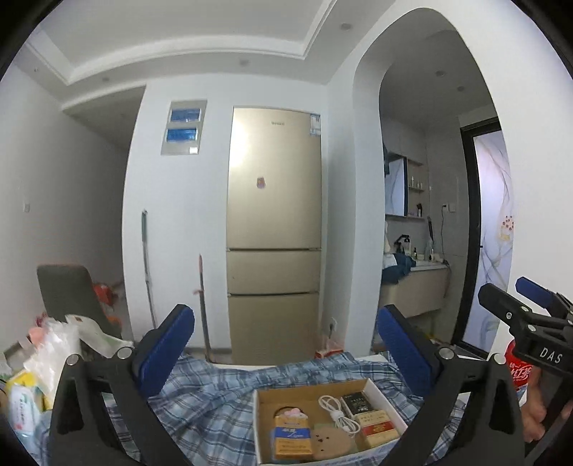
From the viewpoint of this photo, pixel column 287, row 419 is 0.27 m away.
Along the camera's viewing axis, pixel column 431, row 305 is 1.55 m out.
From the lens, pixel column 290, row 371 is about 0.46 m away.
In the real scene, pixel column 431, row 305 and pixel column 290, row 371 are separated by 1.67 m, point to point.
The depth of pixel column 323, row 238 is 1.79 m.
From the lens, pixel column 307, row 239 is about 1.21 m away.
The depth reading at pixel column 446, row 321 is 1.67 m.
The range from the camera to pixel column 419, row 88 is 1.29 m.
